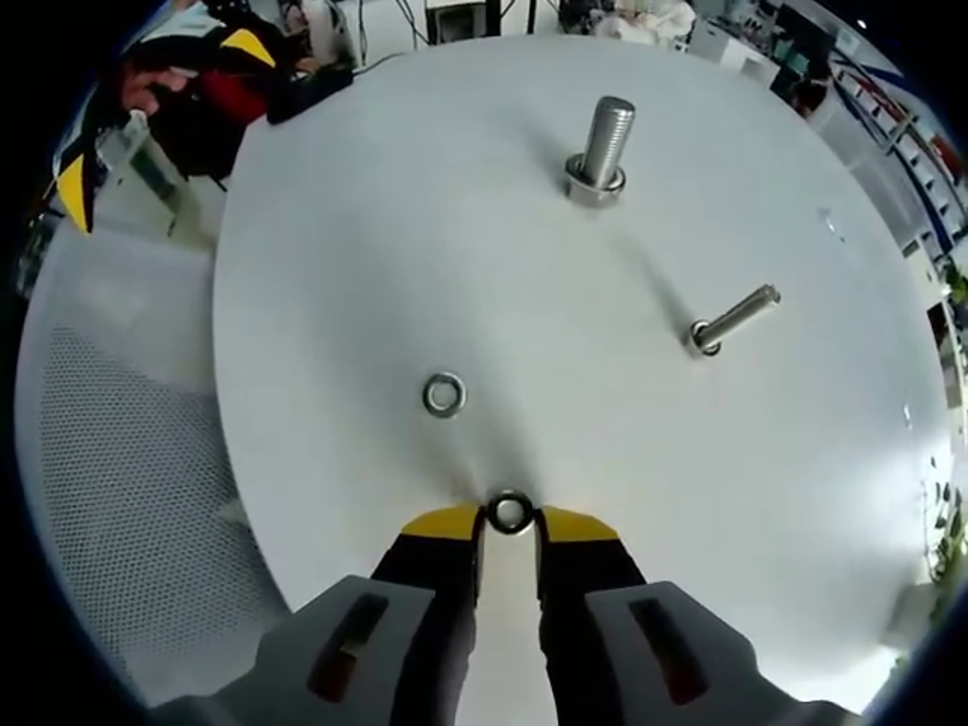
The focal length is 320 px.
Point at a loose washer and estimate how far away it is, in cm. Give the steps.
Pixel: (442, 394)
Endpoints: (444, 372), (444, 418)
Size in pixels = 418 - 372 = 46 px
Real size ≈ 1.9 cm
Distance = focal length · real size / size in pixels = 320 · 1.9 / 46 = 13.2 cm
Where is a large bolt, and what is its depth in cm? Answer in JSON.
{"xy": [604, 148], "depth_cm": 12.5}
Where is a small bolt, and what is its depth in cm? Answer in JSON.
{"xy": [734, 321], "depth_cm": 10.7}
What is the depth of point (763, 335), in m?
0.142
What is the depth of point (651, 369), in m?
0.137
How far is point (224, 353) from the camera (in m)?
0.141
